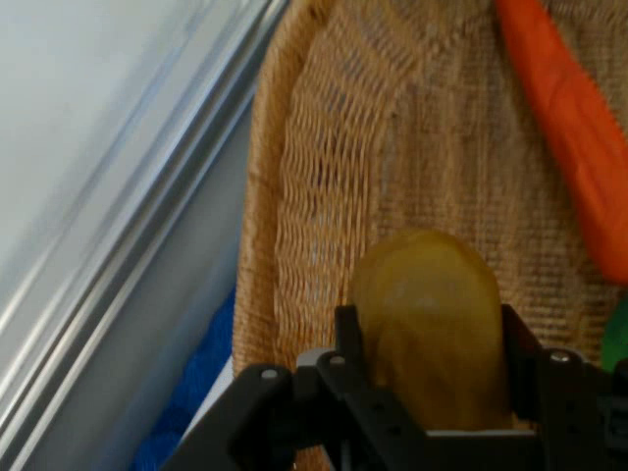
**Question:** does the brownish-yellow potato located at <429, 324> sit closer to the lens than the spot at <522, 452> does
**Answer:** no

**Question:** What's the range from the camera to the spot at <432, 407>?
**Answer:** Its depth is about 14.9 cm.

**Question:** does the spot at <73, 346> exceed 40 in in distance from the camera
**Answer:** no

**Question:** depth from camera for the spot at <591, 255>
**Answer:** That's 29.2 cm.

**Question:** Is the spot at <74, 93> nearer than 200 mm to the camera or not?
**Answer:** no

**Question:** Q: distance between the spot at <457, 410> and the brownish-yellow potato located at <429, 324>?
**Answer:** Roughly 2.2 cm.

